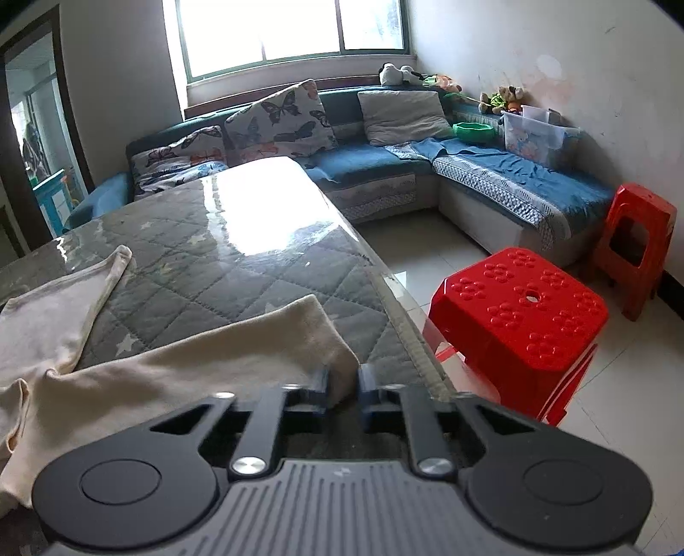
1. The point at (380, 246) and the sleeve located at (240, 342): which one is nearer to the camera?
the sleeve located at (240, 342)
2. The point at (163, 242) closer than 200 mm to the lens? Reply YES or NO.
NO
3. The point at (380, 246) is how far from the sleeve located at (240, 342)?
approx. 1403 mm
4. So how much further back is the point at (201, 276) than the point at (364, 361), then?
approx. 89 mm
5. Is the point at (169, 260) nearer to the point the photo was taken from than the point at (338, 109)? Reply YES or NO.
YES
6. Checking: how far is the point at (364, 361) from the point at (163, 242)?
approx. 303 mm
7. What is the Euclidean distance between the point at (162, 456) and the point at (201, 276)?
approx. 240 mm
